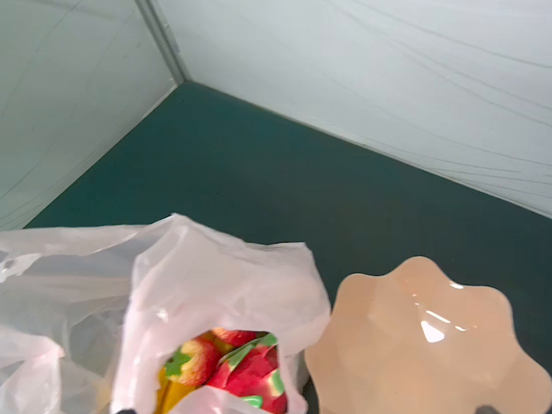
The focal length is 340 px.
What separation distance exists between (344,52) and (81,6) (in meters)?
0.52

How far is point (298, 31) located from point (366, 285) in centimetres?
41.6

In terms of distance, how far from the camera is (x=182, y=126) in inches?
32.09

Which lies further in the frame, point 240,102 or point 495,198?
point 240,102

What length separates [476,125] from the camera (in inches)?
19.66

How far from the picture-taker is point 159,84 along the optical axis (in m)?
0.89

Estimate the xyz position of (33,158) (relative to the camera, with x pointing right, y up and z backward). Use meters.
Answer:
(-0.499, 0.089, -0.736)

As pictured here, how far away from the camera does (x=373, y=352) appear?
42.8 cm

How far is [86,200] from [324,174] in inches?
19.42

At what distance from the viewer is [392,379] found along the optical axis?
40.6 centimetres

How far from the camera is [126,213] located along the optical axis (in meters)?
0.68

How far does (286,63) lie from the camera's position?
67.4 centimetres

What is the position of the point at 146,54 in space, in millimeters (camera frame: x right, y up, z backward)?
(-298, 325, -836)

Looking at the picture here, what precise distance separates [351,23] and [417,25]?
0.10 metres

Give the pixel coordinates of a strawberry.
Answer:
(198, 362)

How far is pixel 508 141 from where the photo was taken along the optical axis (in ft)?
1.57

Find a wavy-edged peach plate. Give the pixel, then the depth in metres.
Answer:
[422, 387], 0.393 metres

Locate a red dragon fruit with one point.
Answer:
[256, 377]

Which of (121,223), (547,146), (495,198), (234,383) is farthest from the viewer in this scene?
(121,223)
